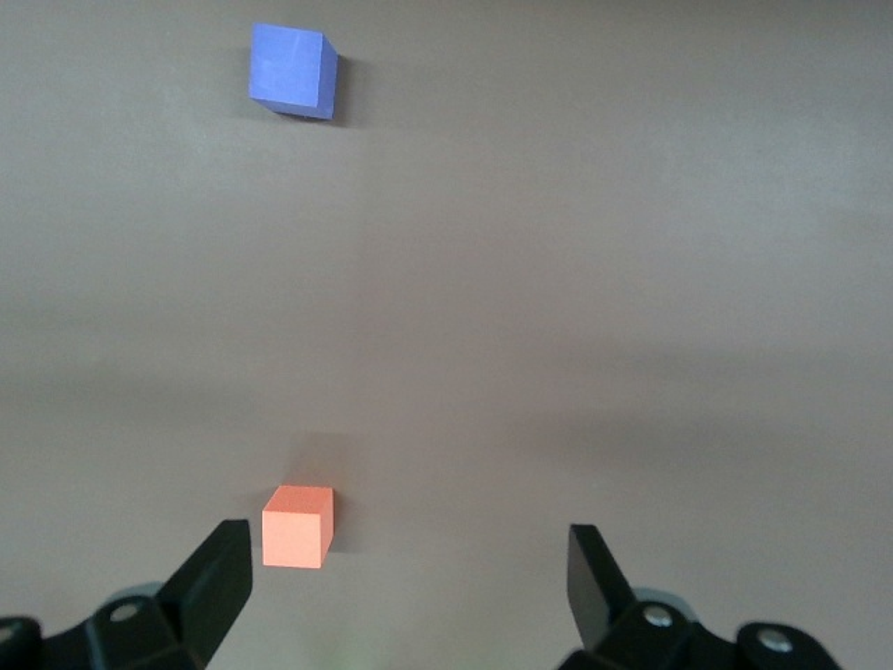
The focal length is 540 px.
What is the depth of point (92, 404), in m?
0.585
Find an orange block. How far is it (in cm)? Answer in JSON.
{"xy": [296, 525], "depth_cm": 55.0}
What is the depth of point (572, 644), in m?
0.652
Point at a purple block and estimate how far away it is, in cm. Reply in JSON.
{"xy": [293, 71], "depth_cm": 46.0}
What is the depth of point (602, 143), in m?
0.528
